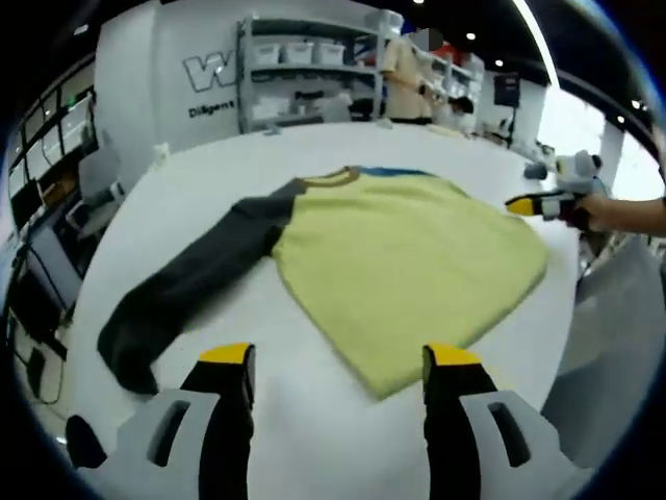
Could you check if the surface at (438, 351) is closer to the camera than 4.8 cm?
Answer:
No
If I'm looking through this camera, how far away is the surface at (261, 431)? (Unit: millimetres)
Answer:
102 mm
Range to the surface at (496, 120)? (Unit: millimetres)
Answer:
3198 mm
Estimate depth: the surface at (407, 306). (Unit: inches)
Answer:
7.4 in
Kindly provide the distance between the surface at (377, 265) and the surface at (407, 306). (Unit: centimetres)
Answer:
5.7 cm
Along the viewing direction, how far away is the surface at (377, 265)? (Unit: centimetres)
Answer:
22.6 cm
